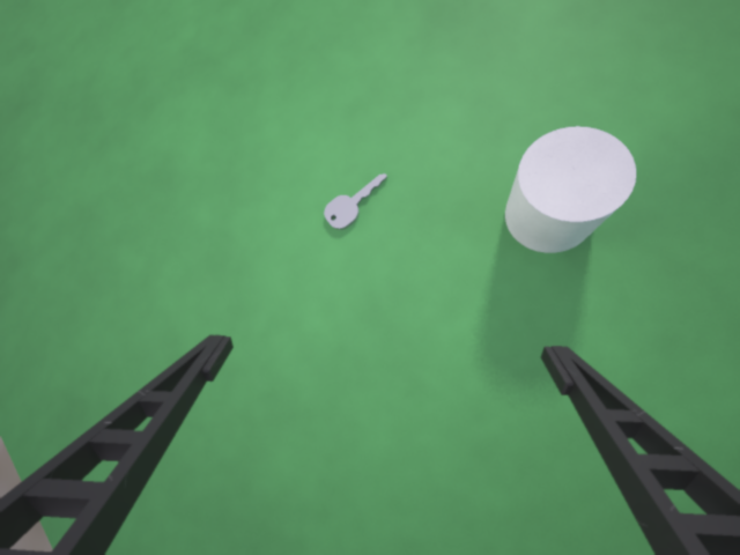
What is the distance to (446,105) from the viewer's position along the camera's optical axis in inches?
8.40

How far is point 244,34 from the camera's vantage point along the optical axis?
0.276 meters

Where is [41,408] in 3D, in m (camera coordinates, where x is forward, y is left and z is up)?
(0.237, 0.234, -0.093)

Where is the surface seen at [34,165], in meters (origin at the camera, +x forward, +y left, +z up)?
(0.304, 0.306, 0.102)

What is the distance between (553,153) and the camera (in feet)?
0.479

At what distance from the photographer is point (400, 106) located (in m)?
0.222

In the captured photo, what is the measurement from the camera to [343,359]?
0.628 feet

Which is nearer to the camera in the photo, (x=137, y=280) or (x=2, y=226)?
(x=137, y=280)

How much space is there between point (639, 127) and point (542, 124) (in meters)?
0.048

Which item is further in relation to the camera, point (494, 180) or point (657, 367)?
point (494, 180)

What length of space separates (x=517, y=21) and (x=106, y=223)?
0.331 metres

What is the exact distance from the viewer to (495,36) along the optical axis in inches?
8.52

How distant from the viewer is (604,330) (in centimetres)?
16.3

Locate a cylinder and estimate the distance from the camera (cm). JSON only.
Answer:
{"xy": [568, 187], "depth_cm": 14.1}

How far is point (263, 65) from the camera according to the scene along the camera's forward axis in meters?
0.262

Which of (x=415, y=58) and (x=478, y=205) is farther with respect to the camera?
(x=415, y=58)

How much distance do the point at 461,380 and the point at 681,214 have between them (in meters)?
0.138

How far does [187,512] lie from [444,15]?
35.6 centimetres

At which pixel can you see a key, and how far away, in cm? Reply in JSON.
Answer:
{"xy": [349, 206], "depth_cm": 21.0}
